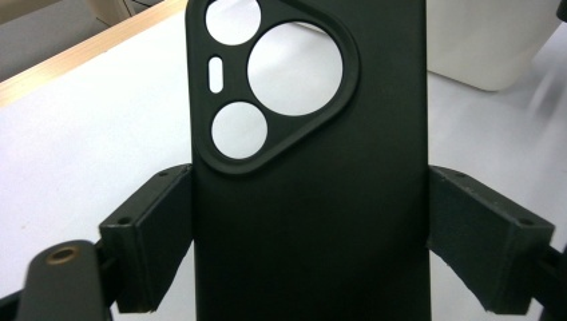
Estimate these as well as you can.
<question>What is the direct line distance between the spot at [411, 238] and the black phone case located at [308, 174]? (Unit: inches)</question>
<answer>The distance is about 1.5 inches.</answer>
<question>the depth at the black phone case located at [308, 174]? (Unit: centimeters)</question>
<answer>Somewhere near 8.4 centimeters.</answer>
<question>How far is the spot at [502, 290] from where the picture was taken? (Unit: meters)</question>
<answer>0.062 meters, roughly.</answer>
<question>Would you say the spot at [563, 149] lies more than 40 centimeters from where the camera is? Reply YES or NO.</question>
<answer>NO</answer>
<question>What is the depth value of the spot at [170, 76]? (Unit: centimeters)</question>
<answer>Roughly 31.1 centimeters.</answer>
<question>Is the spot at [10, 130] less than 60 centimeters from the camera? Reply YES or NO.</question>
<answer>YES</answer>
